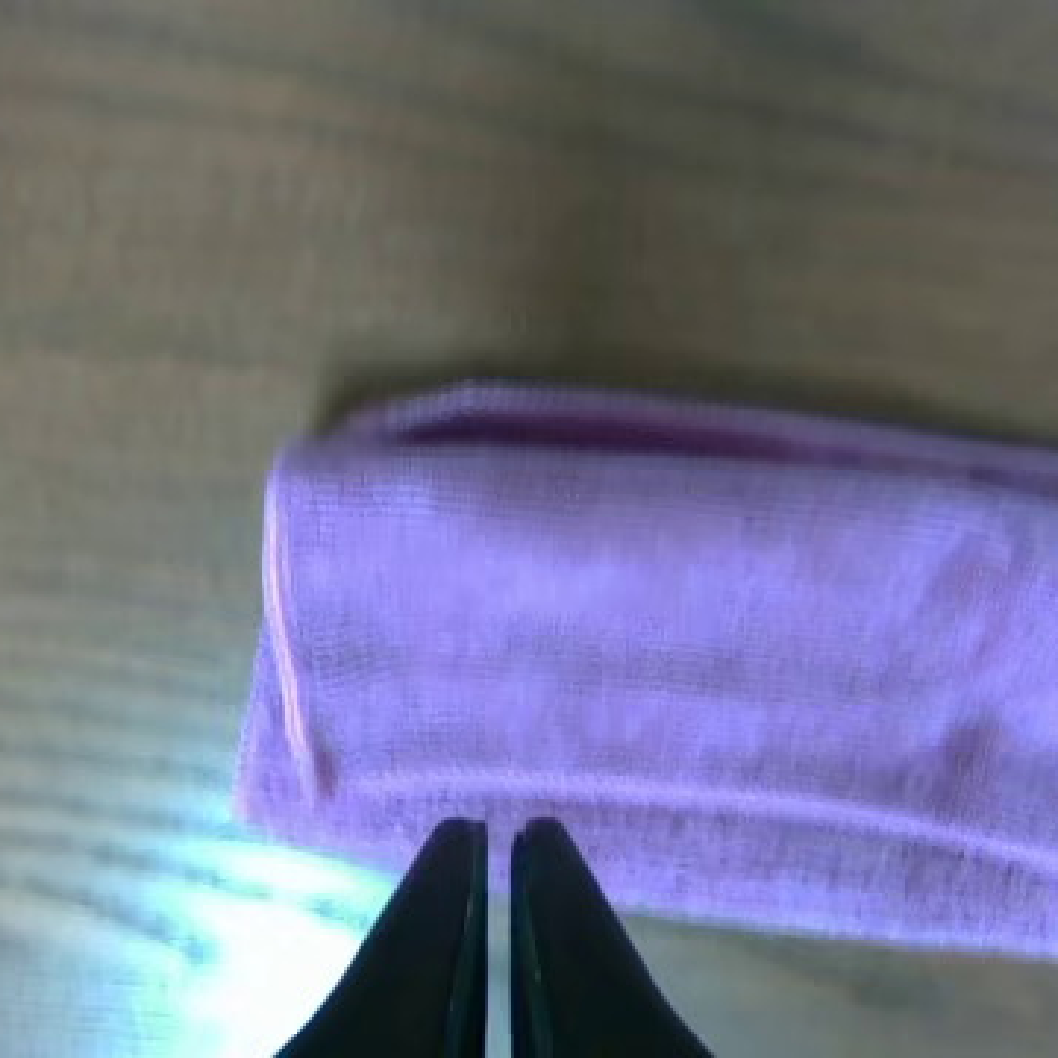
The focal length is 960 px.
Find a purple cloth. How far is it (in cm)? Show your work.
Position in the image: (933, 692)
Endpoints: (826, 933), (879, 431)
Apparent span = √((879 − 826)² + (933 − 431)²) = 505 px
Actual span ≈ 11.8 cm
Depth = focal length × actual span ÷ apparent span = 960 × 11.8 ÷ 505 = 22.4 cm
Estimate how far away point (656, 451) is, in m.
0.22
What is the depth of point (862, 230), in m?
0.22
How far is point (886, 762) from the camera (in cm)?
21.2
